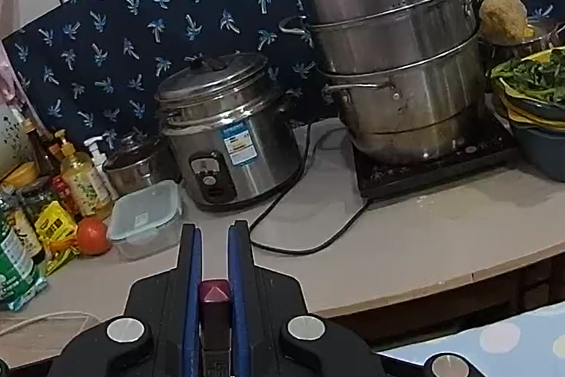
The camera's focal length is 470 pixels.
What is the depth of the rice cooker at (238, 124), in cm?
88.5
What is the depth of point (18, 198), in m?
1.007
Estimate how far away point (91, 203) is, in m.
1.056
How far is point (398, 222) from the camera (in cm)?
66.3
